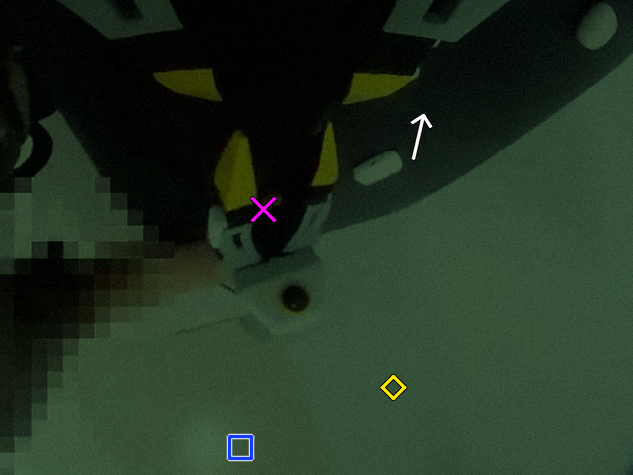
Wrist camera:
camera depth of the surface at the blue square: 579 mm
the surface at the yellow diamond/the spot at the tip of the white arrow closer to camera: the spot at the tip of the white arrow
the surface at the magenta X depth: 234 mm
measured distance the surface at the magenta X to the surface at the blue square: 707 mm
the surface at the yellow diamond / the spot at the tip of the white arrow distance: 771 mm
